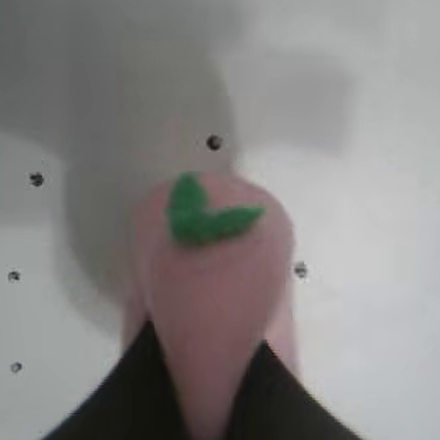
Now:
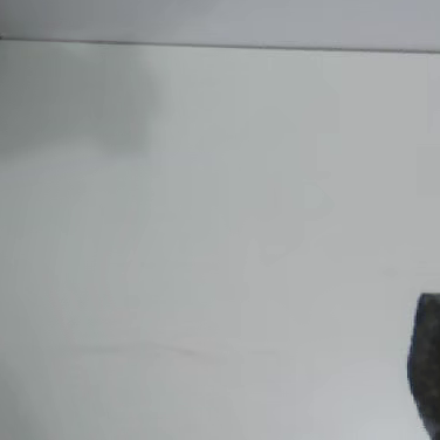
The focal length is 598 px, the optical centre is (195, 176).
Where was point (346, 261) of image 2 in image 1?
[415, 128]
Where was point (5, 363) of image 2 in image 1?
out of view
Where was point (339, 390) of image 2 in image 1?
[389, 285]
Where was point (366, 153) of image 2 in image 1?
out of view
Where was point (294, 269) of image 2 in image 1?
[347, 135]
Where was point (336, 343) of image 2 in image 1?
[391, 229]
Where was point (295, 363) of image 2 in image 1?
[338, 250]
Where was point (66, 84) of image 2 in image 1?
out of view
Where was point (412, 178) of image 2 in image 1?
out of view
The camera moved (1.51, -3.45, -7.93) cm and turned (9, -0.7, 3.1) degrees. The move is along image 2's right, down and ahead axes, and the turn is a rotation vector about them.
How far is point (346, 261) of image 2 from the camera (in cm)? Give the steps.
Match in image 1: (415, 128)
Lens distortion: small
With the camera's turn undone = (415, 128) rotated by (-9, 0.7, -3.1) degrees = (423, 210)
Parallax in x = 423 - 346 = 77 px
Pixels from centre = 423 - 195 = 228 px
Depth = (focal length * move right - pixels from centre * move ahead) / parallax = (598 * 1.51 - 228 * (-7.93)) / 77 = (902.98 - (-1808.04)) / 77 = 2711.02 / 77 = 35.2 cm
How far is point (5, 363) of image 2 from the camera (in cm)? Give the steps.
Match in image 1: out of view, so can't triangulate
Depth ≈ 35.5 cm
